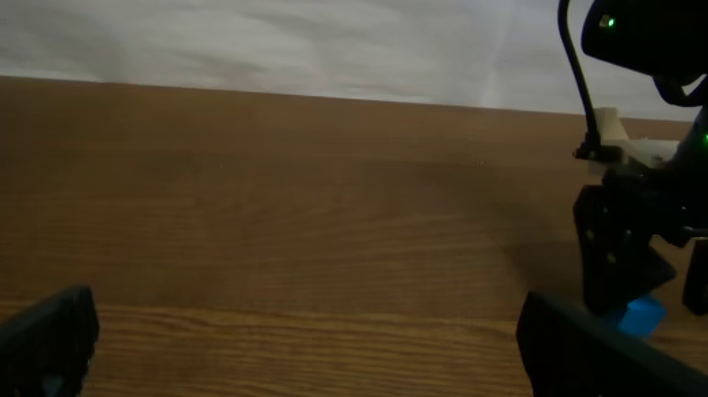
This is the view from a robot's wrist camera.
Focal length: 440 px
Is the blue cube at (631, 313) on the gripper's right or left side?
Answer:
right
What's the camera's distance to the blue cube at (631, 313)?
Answer:
299 mm
